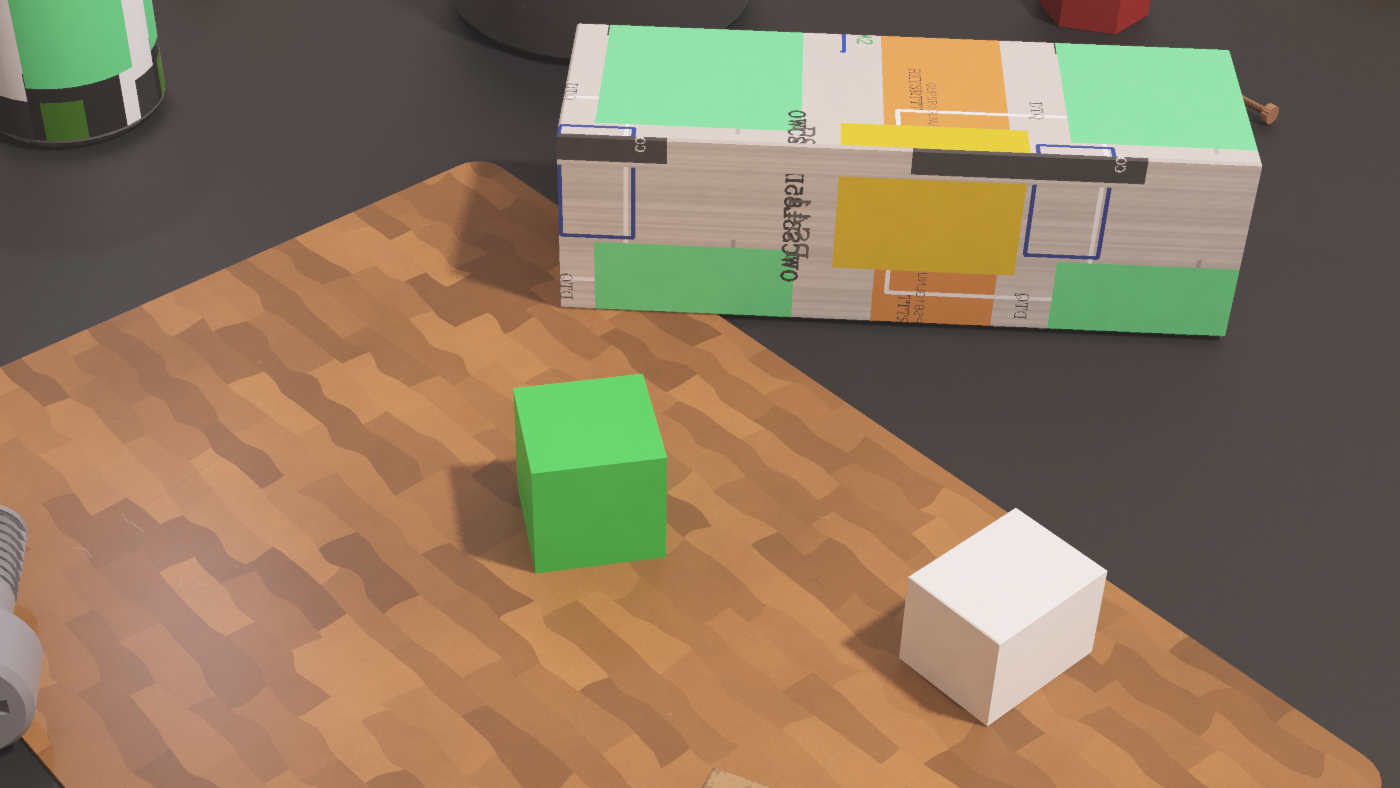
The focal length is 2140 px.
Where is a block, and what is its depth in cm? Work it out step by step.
Position in the image: (1001, 615)
Endpoints: (918, 672), (1083, 555)
Span in pixels = √((1083 − 918)² + (672 − 555)²) = 202 px
Physical span ≈ 5.3 cm
Distance from the camera = focal length × physical span / span in pixels = 2140 × 5.3 / 202 = 56.1 cm
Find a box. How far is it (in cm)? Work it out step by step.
Position in the image: (903, 179)
Endpoints: (557, 163), (1255, 194)
Span in pixels = √((1255 − 557)² + (194 − 163)²) = 699 px
Physical span ≈ 21.4 cm
Distance from the camera = focal length × physical span / span in pixels = 2140 × 21.4 / 699 = 65.5 cm
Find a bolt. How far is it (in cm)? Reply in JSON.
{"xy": [1265, 111], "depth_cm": 78.8}
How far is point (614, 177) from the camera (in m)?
0.660
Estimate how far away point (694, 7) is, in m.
0.811
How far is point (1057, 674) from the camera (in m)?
0.569
